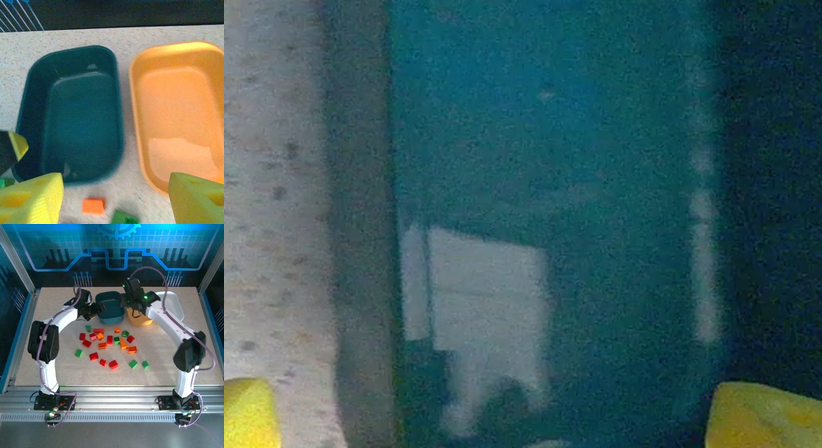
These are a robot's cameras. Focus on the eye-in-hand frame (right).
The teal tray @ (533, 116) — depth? 0.203 meters.
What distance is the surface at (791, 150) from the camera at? 0.219 meters.
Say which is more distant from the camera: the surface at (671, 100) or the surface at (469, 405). The surface at (671, 100).
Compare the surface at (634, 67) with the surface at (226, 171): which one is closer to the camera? The surface at (226, 171).
